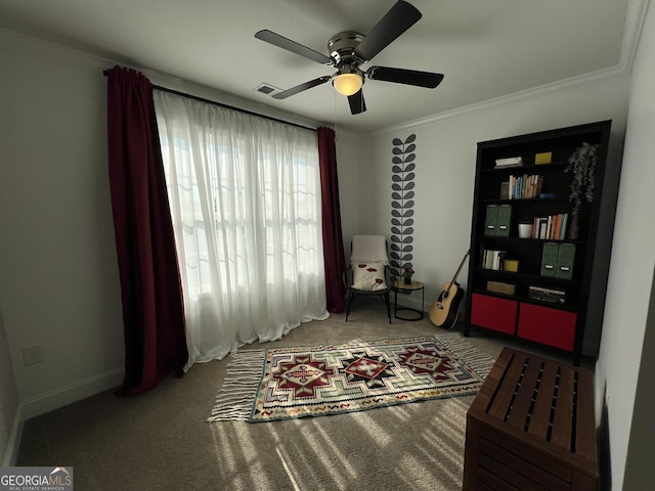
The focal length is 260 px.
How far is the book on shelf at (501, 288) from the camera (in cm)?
252.4
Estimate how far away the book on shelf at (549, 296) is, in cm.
229.3
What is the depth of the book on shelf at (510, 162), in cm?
240.8
